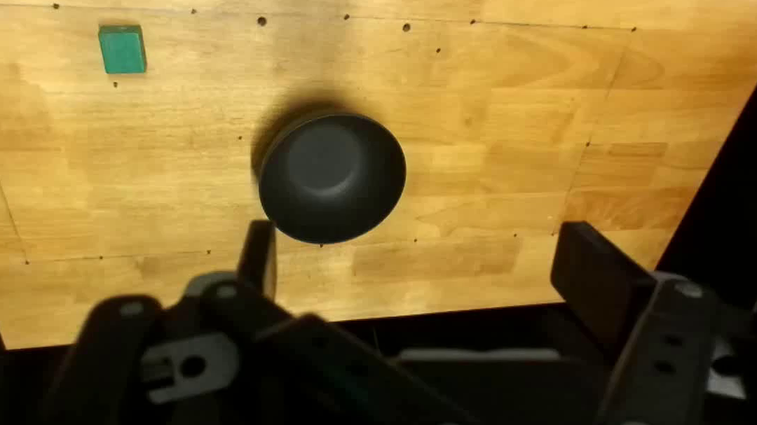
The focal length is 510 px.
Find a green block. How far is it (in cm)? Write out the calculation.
Pixel: (123, 50)
Endpoints: (121, 24), (123, 74)
Size in the image = sqrt((123 - 121)**2 + (74 - 24)**2) = 50 px
Real size ~ 4.1 cm
Depth = focal length * real size / size in the image = 510 * 4.1 / 50 = 41.8 cm
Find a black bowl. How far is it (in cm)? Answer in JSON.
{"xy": [331, 179], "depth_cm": 53.6}
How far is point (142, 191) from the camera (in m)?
0.518
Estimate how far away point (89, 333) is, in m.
0.098
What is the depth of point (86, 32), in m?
0.434
